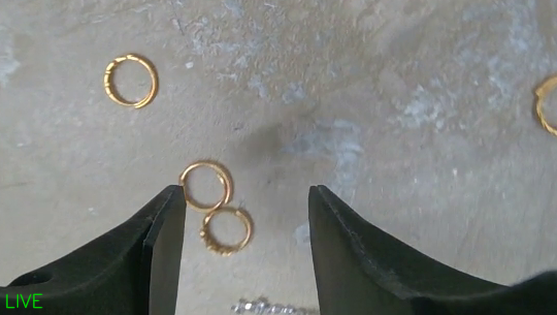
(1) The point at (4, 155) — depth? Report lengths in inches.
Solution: 7.4 inches
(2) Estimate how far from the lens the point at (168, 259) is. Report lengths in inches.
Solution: 4.5 inches
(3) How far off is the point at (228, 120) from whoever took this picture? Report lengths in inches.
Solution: 7.0 inches
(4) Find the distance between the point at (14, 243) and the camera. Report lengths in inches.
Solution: 7.8 inches
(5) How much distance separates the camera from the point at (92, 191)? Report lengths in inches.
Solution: 7.5 inches
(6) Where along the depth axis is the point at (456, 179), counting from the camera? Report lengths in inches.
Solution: 7.1 inches
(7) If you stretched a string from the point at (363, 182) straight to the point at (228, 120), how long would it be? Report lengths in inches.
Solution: 2.3 inches
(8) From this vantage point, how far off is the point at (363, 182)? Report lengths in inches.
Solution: 7.2 inches
